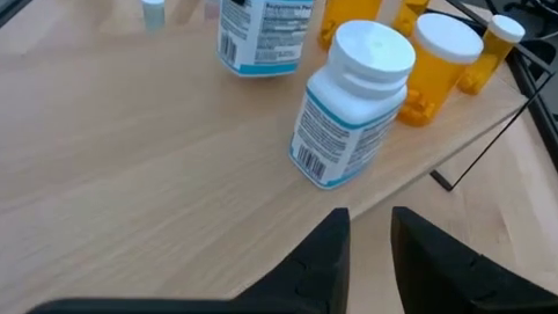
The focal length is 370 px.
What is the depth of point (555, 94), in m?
2.356
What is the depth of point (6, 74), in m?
0.209
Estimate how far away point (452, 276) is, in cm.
6.5
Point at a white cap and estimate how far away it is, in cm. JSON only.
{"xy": [448, 38], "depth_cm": 22.8}
